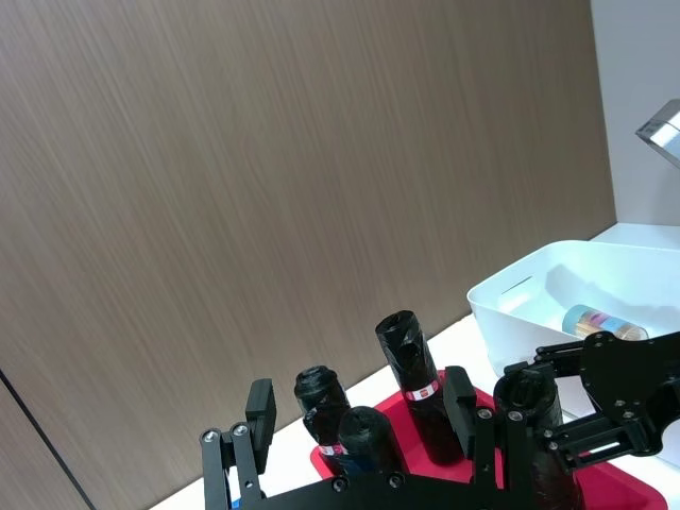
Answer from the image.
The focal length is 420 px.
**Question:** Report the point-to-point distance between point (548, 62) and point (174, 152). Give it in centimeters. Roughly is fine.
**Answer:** 64 cm

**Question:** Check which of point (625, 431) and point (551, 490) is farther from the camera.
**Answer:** point (551, 490)

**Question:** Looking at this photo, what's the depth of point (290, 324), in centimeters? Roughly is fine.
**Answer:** 57 cm

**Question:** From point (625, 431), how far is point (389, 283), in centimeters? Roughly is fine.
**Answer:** 42 cm

